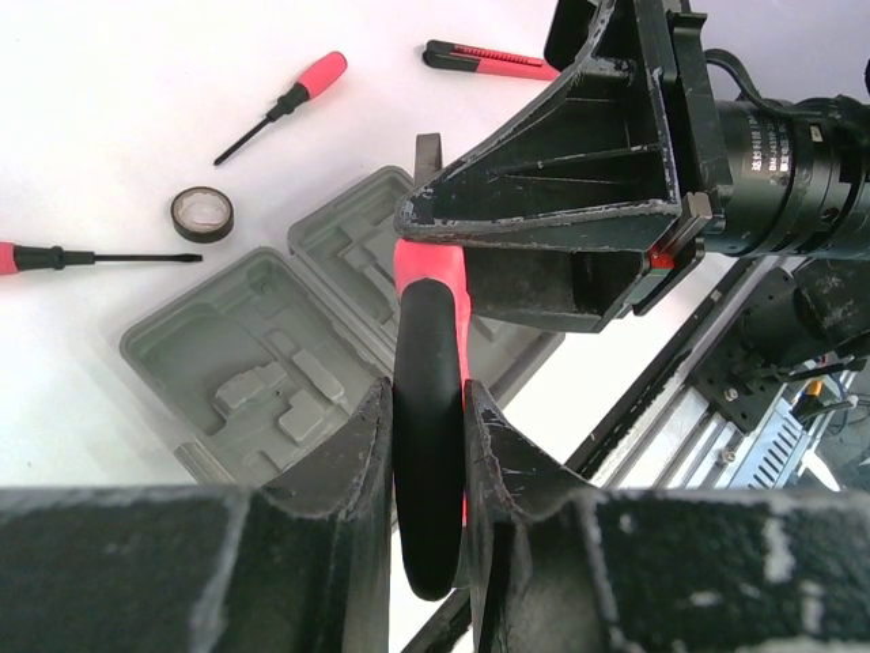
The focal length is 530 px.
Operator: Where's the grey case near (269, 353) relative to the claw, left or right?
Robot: Left.
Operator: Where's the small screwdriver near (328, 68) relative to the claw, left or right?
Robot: Left.
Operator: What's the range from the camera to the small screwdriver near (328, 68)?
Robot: 0.466 m.
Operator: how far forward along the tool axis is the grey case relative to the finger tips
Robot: 0.135 m.
